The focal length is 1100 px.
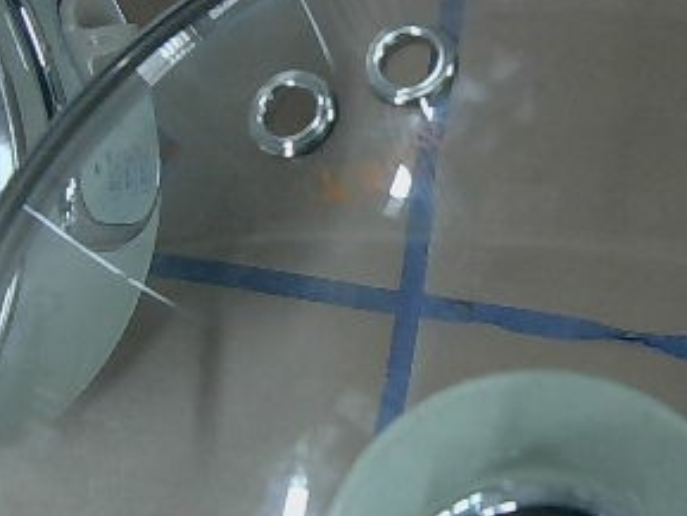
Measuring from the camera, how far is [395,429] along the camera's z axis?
17.2cm

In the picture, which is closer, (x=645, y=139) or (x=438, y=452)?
(x=438, y=452)

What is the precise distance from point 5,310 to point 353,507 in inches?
3.44

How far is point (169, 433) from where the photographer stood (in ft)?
1.406

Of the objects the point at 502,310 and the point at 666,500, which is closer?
the point at 666,500

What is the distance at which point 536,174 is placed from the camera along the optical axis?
1.156 ft

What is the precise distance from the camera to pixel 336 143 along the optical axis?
0.259 m

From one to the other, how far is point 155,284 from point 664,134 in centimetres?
20.7

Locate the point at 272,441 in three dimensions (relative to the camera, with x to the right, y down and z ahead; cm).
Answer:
(-2.8, 7.2, 43.9)

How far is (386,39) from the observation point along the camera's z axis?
0.765 feet

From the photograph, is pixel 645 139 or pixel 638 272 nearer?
pixel 645 139

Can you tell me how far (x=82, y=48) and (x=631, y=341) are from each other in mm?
235

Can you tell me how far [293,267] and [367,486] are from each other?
0.264 meters

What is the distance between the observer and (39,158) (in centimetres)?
21.3

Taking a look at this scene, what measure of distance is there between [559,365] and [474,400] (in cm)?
27.8

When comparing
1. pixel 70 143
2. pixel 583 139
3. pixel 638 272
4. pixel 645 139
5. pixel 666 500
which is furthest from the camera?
pixel 638 272

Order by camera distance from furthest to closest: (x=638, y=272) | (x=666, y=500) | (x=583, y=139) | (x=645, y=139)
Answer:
(x=638, y=272) > (x=645, y=139) > (x=583, y=139) > (x=666, y=500)

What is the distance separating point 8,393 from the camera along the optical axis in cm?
22.6

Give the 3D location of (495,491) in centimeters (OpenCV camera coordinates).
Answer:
(2.1, 3.2, 14.8)

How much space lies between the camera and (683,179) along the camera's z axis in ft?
1.316

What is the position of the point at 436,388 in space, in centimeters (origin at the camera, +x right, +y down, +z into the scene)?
(3.7, 5.3, 44.2)

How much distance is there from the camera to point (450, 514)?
148 millimetres

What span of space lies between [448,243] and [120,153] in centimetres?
21.9
